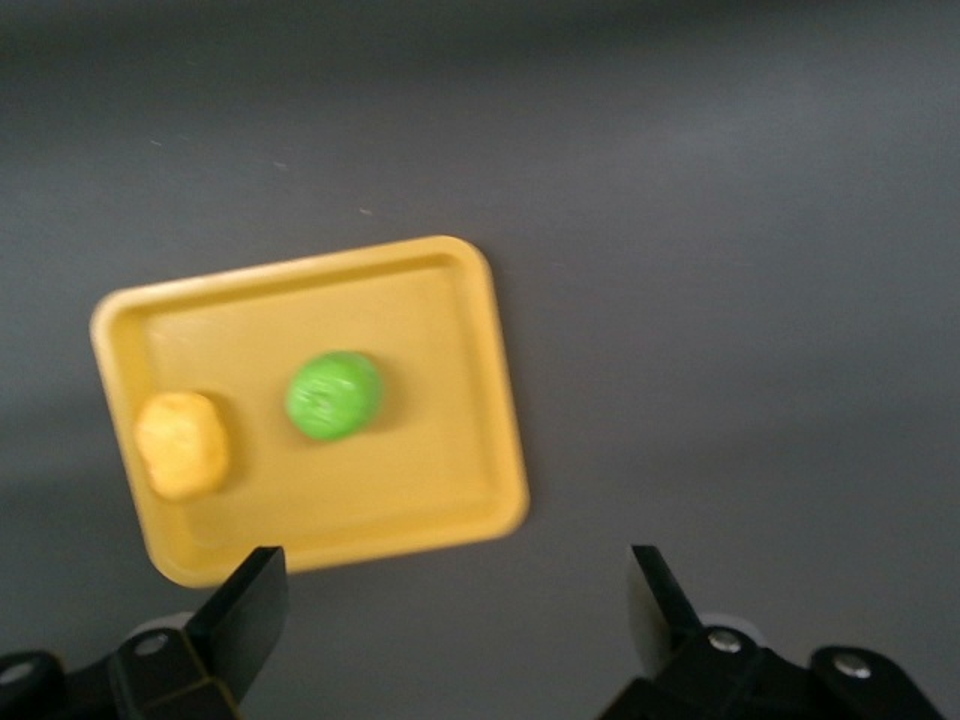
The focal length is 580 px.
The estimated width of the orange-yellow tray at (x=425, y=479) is 0.336 m.
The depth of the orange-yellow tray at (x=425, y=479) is 0.529 m.
